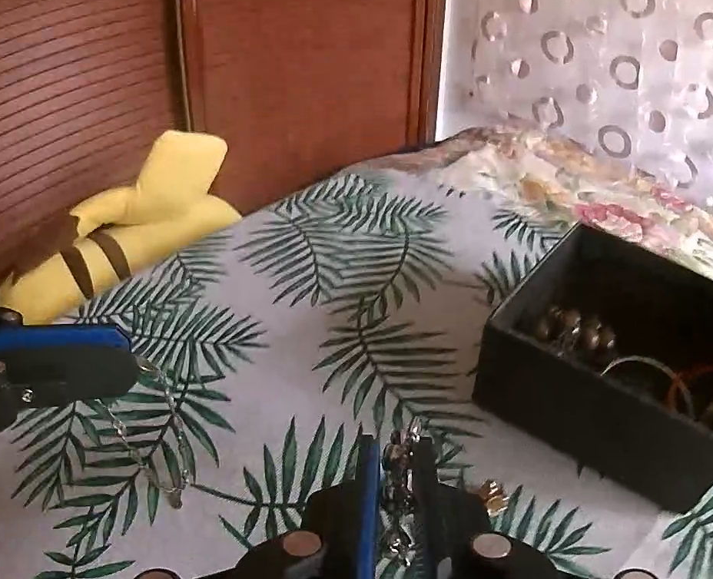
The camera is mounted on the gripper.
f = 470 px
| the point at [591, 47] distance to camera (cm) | 164 |
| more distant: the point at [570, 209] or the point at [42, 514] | point at [570, 209] |
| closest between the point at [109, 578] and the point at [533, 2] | point at [109, 578] |
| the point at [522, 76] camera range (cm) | 192 |
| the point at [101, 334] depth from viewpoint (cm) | 15 |
